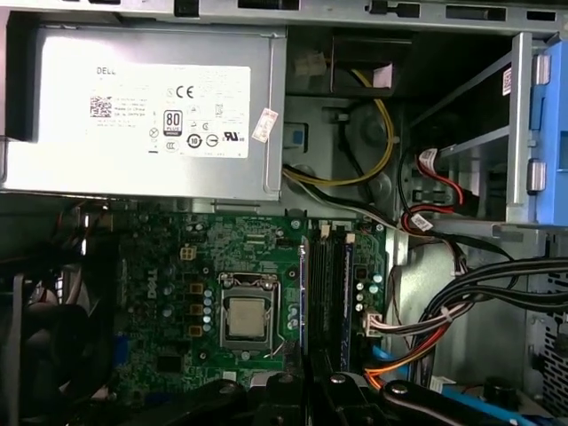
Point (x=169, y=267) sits 30.2 centimetres from the camera.
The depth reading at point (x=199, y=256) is 30.5 centimetres.
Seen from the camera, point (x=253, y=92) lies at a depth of 16.2 centimetres.
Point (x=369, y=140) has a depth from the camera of 31.4 centimetres.
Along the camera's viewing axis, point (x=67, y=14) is 15.5 centimetres out.
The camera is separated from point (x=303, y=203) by 31.4 centimetres.
